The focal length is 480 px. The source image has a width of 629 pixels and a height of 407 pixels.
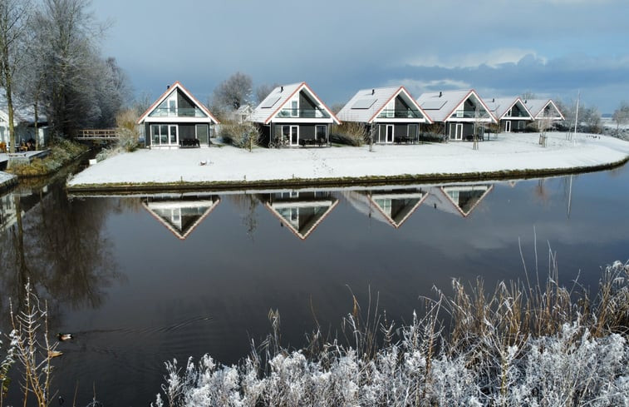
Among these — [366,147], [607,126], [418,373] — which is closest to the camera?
[418,373]

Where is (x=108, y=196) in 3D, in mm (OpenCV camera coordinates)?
(-9064, -292, 21172)

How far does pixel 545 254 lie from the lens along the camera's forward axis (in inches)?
511

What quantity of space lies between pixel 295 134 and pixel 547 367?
29865 mm

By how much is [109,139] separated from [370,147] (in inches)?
1023

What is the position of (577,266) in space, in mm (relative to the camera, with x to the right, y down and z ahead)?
(6397, 1538, 11727)

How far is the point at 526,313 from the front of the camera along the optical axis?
7148 millimetres

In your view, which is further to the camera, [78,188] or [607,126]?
[607,126]

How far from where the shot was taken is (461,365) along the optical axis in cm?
594

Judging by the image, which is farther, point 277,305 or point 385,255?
point 385,255

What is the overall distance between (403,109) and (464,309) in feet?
104

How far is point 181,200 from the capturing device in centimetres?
2047

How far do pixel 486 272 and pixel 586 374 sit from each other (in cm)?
566

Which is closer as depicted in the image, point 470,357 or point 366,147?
point 470,357

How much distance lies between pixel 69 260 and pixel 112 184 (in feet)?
36.2

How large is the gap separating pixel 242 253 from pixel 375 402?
7788mm

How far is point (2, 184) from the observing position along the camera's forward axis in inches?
893

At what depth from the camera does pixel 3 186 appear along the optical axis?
22.8 metres

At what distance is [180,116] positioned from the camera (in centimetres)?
3225

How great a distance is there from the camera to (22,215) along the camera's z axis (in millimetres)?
17562

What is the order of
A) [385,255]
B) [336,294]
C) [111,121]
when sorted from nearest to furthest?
1. [336,294]
2. [385,255]
3. [111,121]

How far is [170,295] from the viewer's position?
10133mm

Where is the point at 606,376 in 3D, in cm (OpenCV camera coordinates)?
(353, 209, 583)
